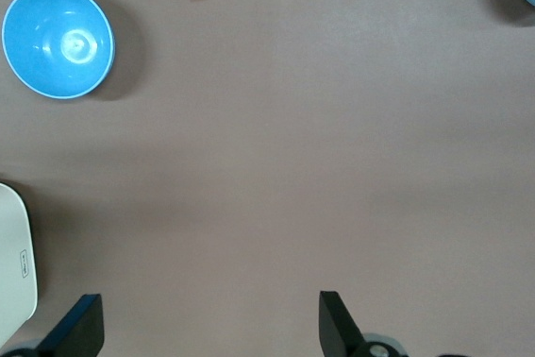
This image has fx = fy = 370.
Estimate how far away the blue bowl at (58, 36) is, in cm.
47.5
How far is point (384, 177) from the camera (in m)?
0.53
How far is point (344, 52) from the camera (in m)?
0.49
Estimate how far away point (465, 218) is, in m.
0.55
